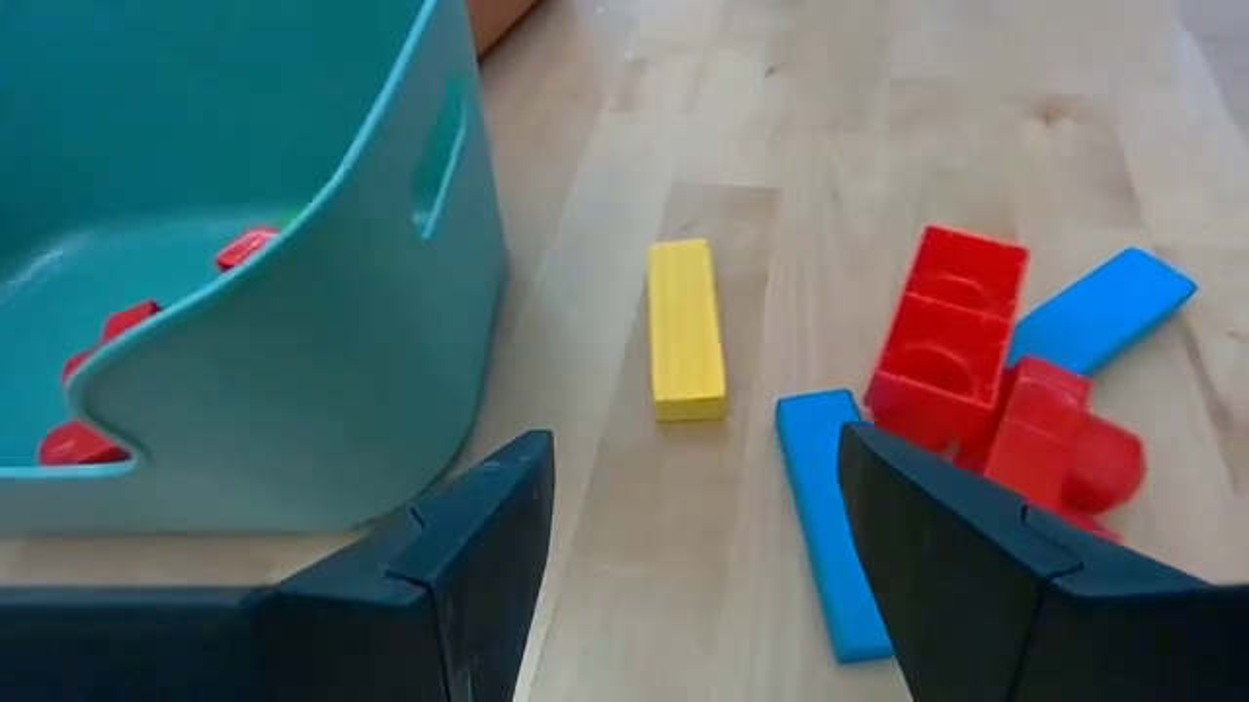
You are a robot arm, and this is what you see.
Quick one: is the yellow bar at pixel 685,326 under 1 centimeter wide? No
